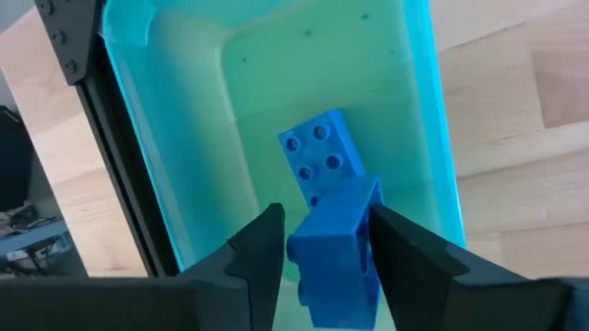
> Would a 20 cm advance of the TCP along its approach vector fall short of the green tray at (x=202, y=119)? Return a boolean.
False
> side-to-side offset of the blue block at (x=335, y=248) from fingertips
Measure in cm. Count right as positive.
+0.1
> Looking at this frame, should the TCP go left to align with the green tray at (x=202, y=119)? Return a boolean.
True
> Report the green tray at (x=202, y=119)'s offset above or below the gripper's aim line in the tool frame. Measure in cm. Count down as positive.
-2.0
